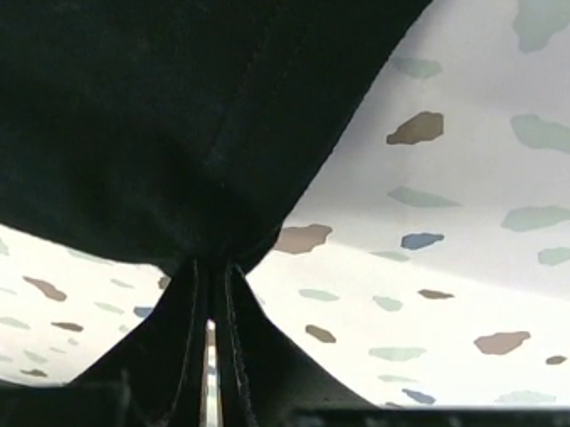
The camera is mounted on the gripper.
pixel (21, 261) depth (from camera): 8.8 inches.
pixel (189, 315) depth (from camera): 4.2 inches.
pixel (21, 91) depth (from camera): 5.5 inches.
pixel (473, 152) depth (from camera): 5.2 inches.
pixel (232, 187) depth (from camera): 5.9 inches.
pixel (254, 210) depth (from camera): 6.1 inches.
